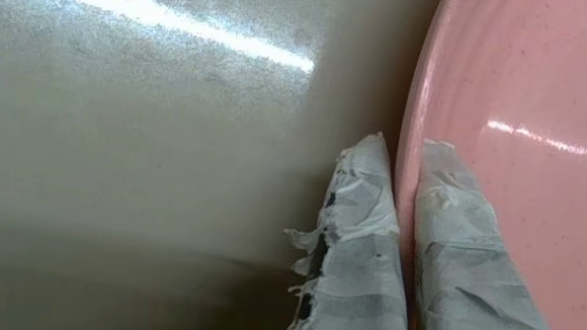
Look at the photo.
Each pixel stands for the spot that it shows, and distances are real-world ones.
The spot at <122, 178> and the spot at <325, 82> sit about 46 mm from each other.
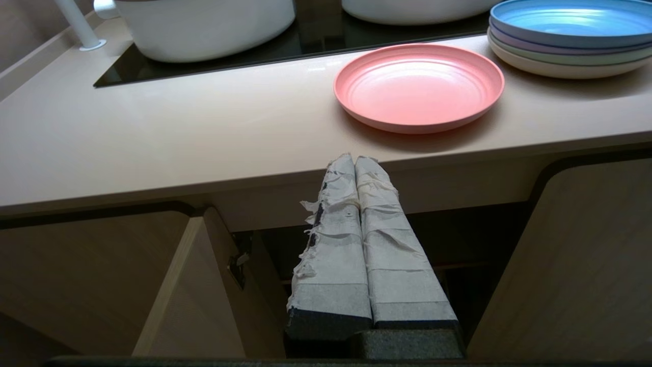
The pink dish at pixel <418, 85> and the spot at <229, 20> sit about 323 mm from each other.
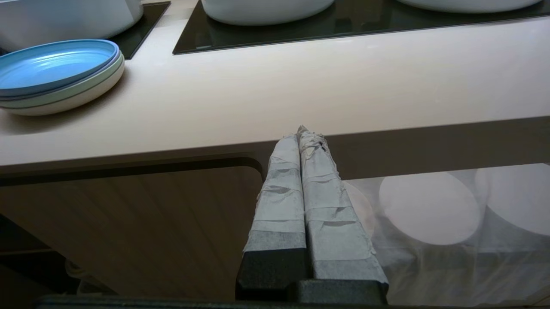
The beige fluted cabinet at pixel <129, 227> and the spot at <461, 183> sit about 786 mm from each other.
